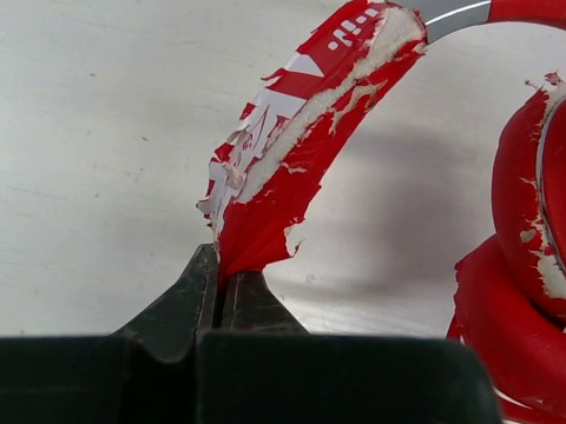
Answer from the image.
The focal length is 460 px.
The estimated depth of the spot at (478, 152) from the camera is 28.3 cm.
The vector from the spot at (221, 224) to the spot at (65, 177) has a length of 18.4 cm.
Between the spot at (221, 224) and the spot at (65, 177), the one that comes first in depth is the spot at (221, 224).
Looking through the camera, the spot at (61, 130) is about 26.0 cm away.
